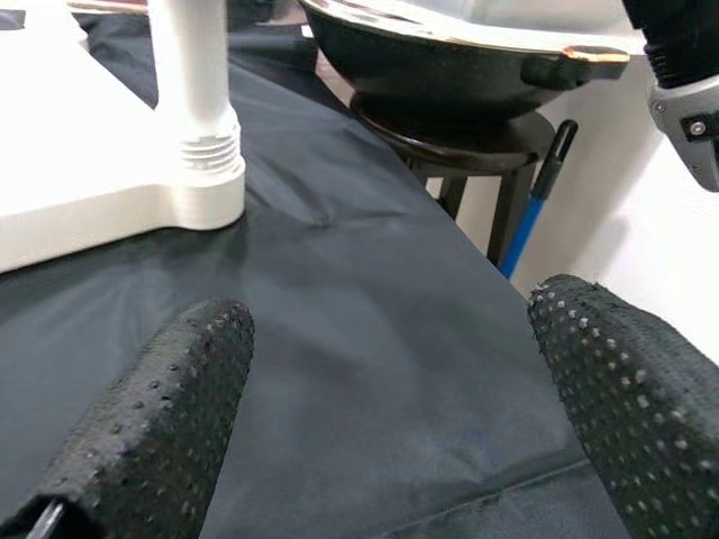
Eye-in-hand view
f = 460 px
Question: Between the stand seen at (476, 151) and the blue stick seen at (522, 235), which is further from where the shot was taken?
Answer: blue stick

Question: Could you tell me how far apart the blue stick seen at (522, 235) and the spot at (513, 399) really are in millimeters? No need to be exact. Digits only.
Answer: 469

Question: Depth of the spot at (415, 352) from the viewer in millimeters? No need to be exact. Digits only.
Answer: 257

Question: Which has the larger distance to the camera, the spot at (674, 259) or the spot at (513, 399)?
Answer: spot at (674, 259)

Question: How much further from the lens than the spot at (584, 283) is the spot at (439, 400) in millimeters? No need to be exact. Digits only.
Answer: 140

